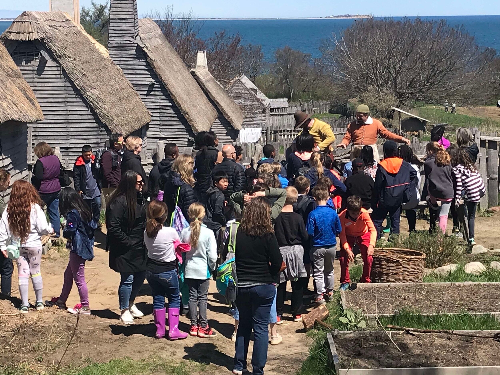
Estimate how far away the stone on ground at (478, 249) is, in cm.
1034.4
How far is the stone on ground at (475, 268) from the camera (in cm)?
914.8
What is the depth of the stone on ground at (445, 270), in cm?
918.0
